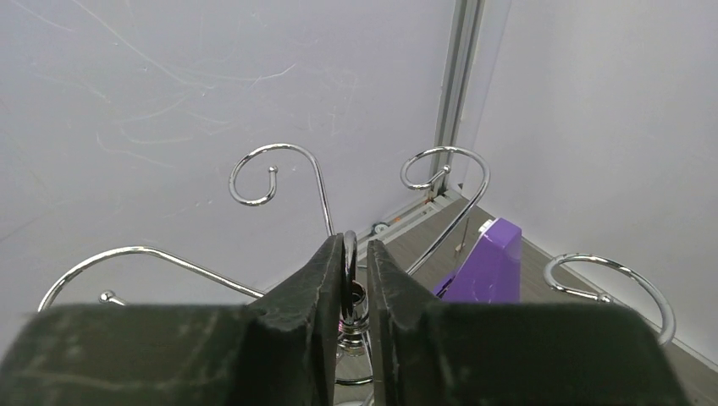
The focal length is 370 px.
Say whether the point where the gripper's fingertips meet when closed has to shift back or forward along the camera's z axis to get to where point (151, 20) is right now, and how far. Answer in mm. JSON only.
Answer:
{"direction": "forward", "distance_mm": 159}

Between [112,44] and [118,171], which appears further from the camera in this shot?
[118,171]

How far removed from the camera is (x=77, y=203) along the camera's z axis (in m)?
0.350

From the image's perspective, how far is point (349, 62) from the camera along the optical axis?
0.462 meters

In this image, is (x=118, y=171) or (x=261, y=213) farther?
(x=261, y=213)

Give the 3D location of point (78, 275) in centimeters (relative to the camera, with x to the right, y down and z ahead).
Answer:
(-30.4, 7.7, 38.9)

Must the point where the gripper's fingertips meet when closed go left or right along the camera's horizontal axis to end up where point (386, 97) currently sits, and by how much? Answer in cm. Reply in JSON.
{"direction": "right", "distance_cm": 4.0}

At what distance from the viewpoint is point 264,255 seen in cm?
55.8

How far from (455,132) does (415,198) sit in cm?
15.9

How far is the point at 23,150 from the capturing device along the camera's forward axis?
302 mm

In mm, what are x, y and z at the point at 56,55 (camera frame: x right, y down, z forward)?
(-237, -116, 282)

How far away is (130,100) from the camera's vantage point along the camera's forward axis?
0.331 m

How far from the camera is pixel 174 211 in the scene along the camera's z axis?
0.420m

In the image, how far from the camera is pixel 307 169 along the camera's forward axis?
51.9 centimetres

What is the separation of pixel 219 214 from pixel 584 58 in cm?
49.7

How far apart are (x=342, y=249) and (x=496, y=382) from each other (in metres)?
0.103

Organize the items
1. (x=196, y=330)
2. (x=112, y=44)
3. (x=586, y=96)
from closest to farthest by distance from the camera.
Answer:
(x=196, y=330) < (x=112, y=44) < (x=586, y=96)

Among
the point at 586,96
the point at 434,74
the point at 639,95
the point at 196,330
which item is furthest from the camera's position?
the point at 434,74

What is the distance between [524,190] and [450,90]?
0.206m

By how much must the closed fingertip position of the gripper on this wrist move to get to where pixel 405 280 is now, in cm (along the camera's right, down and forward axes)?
(1.5, 0.4, -5.2)

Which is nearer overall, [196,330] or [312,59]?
[196,330]

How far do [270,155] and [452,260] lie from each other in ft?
1.073

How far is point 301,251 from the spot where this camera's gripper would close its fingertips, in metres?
0.476

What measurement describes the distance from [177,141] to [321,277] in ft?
1.125

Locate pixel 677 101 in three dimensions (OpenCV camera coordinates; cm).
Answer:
(34.7, -11.3, 39.7)

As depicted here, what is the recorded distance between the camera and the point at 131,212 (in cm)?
38.9

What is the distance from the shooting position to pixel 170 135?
371 mm
